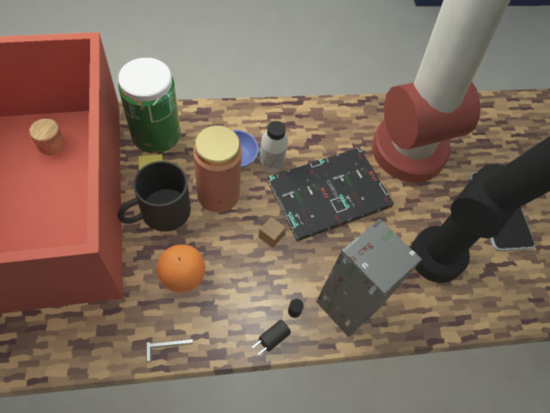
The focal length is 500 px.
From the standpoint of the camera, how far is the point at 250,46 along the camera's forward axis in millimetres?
1942

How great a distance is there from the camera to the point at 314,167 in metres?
0.882

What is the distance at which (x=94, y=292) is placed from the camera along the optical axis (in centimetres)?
71.3

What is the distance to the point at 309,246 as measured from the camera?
82.0cm

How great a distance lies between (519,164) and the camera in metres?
0.573

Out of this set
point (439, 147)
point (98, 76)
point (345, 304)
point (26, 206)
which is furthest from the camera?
point (439, 147)

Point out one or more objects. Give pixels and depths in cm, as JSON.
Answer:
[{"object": "cap", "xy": [296, 308], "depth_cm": 73.7}, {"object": "jar", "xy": [217, 168], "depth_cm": 72.0}, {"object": "book", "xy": [328, 194], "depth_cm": 85.8}, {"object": "bottle", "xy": [273, 147], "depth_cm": 82.1}]

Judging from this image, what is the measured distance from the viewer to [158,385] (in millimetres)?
1303

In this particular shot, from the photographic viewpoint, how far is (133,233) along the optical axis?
80.4cm

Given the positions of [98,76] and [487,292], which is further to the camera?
[487,292]

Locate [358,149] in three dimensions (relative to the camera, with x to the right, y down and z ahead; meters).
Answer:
(0.153, -0.105, 0.911)

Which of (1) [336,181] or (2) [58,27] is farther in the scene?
(2) [58,27]

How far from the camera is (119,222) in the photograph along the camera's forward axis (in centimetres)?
79.5

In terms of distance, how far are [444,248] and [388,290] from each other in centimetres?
21.0

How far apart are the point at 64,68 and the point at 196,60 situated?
3.647 ft

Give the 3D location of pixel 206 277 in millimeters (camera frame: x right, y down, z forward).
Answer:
(-107, 111, 778)

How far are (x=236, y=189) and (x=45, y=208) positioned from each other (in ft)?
1.029

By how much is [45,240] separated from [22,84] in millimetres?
269
